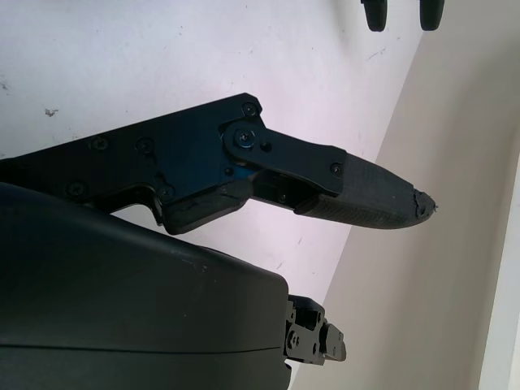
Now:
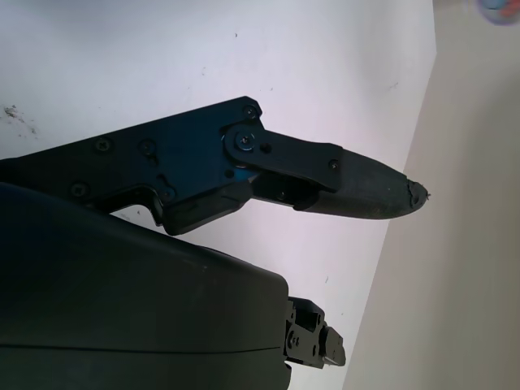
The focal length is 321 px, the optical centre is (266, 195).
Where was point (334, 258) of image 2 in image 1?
[308, 221]
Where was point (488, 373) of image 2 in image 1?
[441, 328]
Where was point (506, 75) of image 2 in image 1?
[495, 47]
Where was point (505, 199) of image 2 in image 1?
[477, 172]
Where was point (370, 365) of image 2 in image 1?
[337, 319]
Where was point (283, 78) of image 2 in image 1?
[263, 41]
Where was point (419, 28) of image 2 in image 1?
out of view
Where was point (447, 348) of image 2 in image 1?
[408, 307]
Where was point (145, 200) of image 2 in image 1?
on the gripper
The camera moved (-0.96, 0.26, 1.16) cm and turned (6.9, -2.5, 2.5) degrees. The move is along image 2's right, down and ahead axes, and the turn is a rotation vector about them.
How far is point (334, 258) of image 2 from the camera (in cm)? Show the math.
Same point in image 1: (308, 221)
Lens distortion: small
Without the rotation = (308, 221) rotated by (-6.9, 2.5, -2.5) degrees = (325, 259)
Disparity in x = 325 - 334 = -9 px, too small to triangulate
Depth ≈ 42.1 cm
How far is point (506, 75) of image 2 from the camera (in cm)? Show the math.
Same point in image 1: (495, 47)
Lens distortion: small
Without the rotation = (495, 47) rotated by (-6.9, 2.5, -2.5) degrees = (499, 78)
Disparity in x = 499 - 506 = -7 px, too small to triangulate
Depth ≈ 72.5 cm
